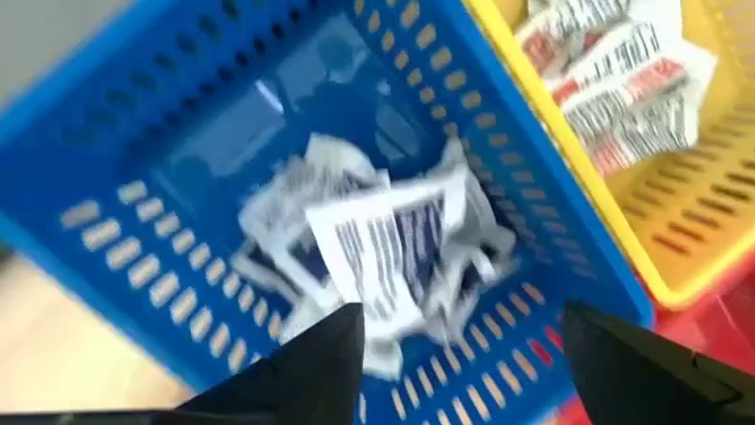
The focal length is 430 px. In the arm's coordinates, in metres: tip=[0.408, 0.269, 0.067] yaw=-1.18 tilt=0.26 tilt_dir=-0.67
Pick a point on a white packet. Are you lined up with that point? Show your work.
White packet: pixel (383, 230)
Going straight down, the gripper lands at: (434, 284)
Offset right in the picture ≈ -0.016 m
Offset up in the picture ≈ 0.017 m
Picture right, in the arm's axes = (cos(yaw), sin(yaw)) = (cos(-1.18), sin(-1.18)) = (0.381, -0.925)
Picture up, in the arm's axes = (-sin(yaw), cos(yaw)) = (0.925, 0.381)
Move = offset right · picture right + offset up · picture up = -0.016 · (0.381, -0.925) + 0.017 · (0.925, 0.381) = (0.010, 0.021) m
Target = tip + move = (0.408, 0.269) + (0.010, 0.021) = (0.418, 0.290) m
Distance to move = √(0.010² + 0.021²) = 0.023 m
Lined up (within 0.02 m)? 0.023 ≥ 0.02, so no
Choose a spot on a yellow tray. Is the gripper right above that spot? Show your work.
Yellow tray: pixel (693, 205)
Going straight down, the gripper lands at: (434, 284)
Offset right in the picture ≈ 0.096 m
Offset up in the picture ≈ 0.021 m
Picture right, in the arm's axes = (cos(yaw), sin(yaw)) = (cos(-1.18), sin(-1.18)) = (0.381, -0.925)
Picture up, in the arm's axes = (-sin(yaw), cos(yaw)) = (0.925, 0.381)
Move = offset right · picture right + offset up · picture up = 0.096 · (0.381, -0.925) + 0.021 · (0.925, 0.381) = (0.056, -0.081) m
Target = tip + move = (0.408, 0.269) + (0.056, -0.081) = (0.464, 0.188) m
Distance to move = √(0.056² + (-0.081)²) = 0.098 m
Lined up (within 0.02 m)? 0.098 ≥ 0.02, so no
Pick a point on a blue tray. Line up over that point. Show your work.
Blue tray: pixel (151, 132)
Going straight down, the gripper lands at: (434, 284)
Offset right in the picture ≈ -0.082 m
Offset up in the picture ≈ 0.047 m
Picture right, in the arm's axes = (cos(yaw), sin(yaw)) = (cos(-1.18), sin(-1.18)) = (0.381, -0.925)
Picture up, in the arm's axes = (-sin(yaw), cos(yaw)) = (0.925, 0.381)
Move = offset right · picture right + offset up · picture up = -0.082 · (0.381, -0.925) + 0.047 · (0.925, 0.381) = (0.012, 0.094) m
Target = tip + move = (0.408, 0.269) + (0.012, 0.094) = (0.420, 0.363) m
Distance to move = √(0.012² + 0.094²) = 0.095 m
Lined up before the move (within 0.02 m)? 0.095 ≥ 0.02, so no
